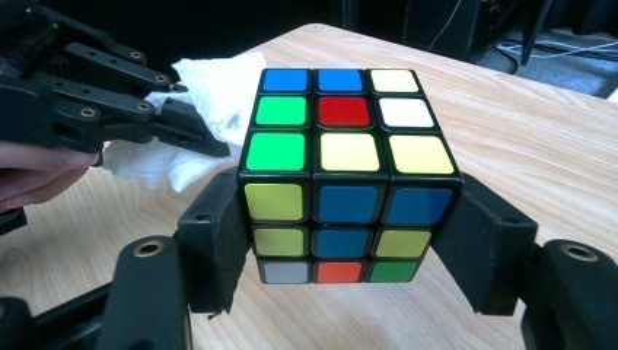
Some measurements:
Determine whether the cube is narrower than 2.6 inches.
yes
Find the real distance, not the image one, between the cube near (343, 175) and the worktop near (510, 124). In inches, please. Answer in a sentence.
It's about 11.3 inches.
